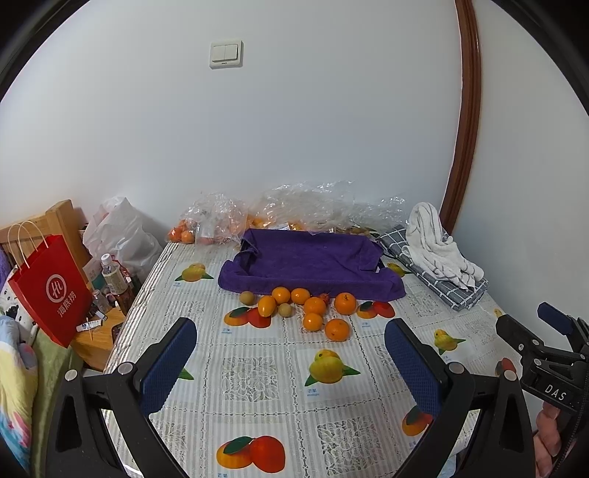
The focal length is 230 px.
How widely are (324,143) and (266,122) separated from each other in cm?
17.5

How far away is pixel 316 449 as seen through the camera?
0.201m

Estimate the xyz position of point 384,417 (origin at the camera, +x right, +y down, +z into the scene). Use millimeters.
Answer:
(129, 224, 235)

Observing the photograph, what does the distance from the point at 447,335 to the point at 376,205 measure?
409mm

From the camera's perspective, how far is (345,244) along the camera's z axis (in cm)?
59.8

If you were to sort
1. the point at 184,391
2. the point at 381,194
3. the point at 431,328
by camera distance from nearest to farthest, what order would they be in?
the point at 184,391
the point at 431,328
the point at 381,194

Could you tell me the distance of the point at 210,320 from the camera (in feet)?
1.216

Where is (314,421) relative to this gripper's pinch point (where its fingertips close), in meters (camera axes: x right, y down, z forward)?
(0.030, 0.181, 0.104)

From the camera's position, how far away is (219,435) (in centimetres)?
20.7

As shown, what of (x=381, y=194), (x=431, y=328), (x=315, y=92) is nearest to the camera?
(x=431, y=328)

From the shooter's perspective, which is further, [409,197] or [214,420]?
[409,197]

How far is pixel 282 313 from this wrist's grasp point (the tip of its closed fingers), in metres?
0.267

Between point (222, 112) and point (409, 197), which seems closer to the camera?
point (222, 112)

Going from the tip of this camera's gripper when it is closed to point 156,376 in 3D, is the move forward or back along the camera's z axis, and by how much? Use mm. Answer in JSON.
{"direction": "back", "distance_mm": 65}

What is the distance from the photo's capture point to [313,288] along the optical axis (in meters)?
0.435

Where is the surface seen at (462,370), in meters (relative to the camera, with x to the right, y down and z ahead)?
(0.067, 0.045, 0.062)

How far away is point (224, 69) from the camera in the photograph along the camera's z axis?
434 millimetres

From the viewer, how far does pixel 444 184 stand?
67.9 centimetres

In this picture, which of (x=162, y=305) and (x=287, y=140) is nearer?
(x=162, y=305)

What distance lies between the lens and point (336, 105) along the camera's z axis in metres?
0.523

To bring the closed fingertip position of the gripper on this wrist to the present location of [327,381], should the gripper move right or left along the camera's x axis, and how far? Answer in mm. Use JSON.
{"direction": "right", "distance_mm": 53}

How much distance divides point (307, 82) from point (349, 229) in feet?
1.455

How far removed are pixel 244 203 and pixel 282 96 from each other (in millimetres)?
331

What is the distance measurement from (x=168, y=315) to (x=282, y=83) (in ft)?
2.026

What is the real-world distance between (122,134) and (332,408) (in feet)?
2.799

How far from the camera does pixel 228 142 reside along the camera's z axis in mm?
560

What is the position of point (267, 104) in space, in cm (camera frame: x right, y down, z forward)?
(-6.5, -40.6, 51.1)
